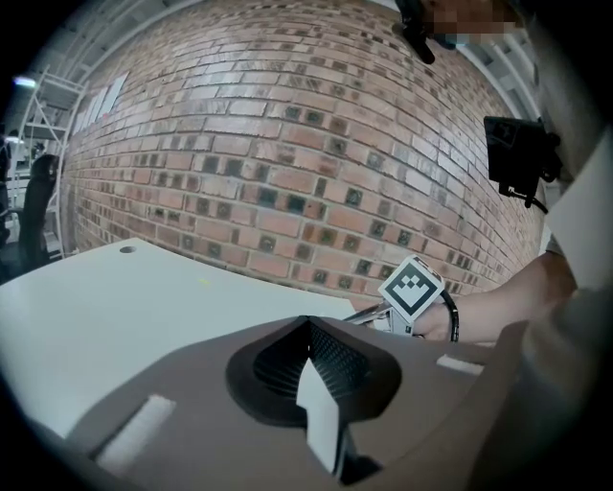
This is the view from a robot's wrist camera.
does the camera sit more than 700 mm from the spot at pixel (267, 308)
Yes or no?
No.
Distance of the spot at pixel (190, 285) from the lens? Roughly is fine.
272 mm.
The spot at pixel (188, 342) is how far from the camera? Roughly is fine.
154 mm.
